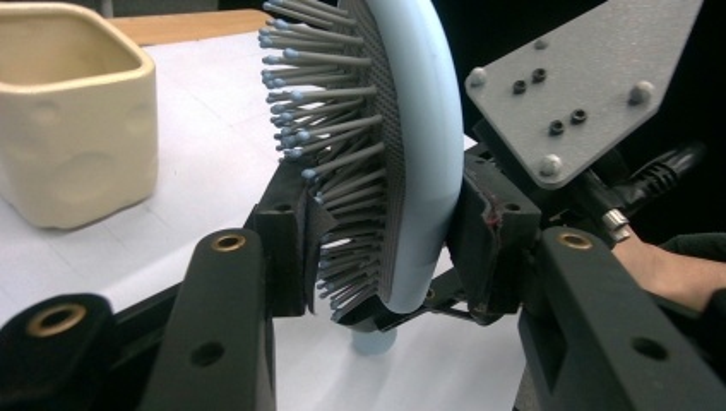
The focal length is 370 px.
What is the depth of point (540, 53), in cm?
12.0
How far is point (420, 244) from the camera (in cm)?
10.1
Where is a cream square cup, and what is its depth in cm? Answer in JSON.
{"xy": [79, 151], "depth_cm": 20.1}
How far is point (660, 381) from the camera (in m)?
0.045
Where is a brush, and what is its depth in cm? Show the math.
Position in the image: (358, 77)
Edges: (310, 160), (461, 142)
Size in pixels = √((461 - 310)² + (160 - 142)²) = 152 px
Physical size ≈ 4.2 cm
Distance = focal length · physical size / size in pixels = 370 · 4.2 / 152 = 10.2 cm
